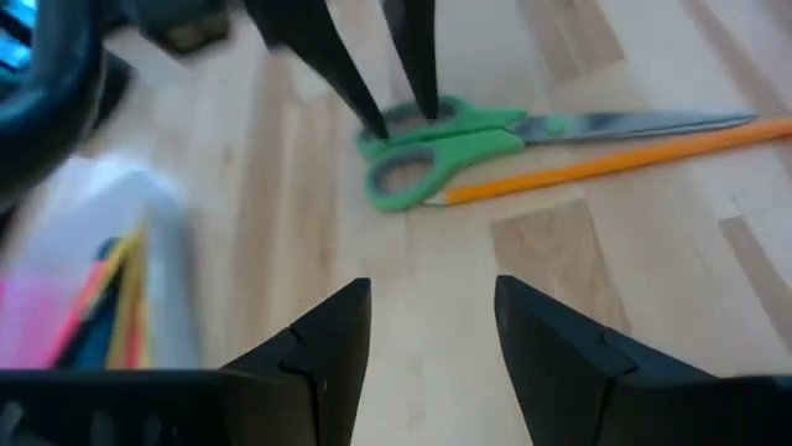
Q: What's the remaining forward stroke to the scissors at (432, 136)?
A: Something like 14.0 cm.
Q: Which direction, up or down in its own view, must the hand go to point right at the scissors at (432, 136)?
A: Up, as the camera sees it.
